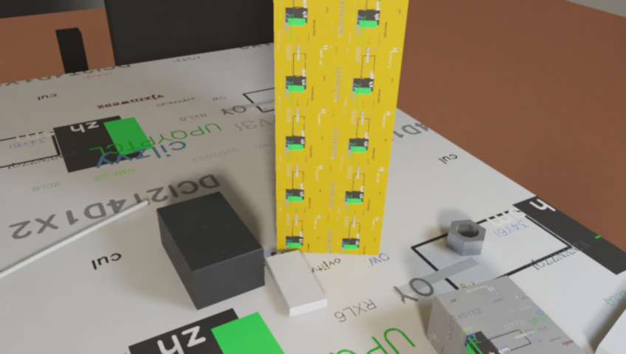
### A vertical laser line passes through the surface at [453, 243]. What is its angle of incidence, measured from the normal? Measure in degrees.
90

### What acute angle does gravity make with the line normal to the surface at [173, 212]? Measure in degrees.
0

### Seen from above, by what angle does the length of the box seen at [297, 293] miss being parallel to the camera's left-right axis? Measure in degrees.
69

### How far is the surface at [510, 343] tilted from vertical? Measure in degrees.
90

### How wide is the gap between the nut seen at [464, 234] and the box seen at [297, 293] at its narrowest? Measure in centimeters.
13.6

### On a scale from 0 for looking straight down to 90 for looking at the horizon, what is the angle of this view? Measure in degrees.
58

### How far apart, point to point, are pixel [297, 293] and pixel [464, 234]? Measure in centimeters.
18.1

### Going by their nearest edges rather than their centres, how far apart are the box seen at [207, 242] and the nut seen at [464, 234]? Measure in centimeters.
17.5

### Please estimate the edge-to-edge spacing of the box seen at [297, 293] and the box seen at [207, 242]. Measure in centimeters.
0.8

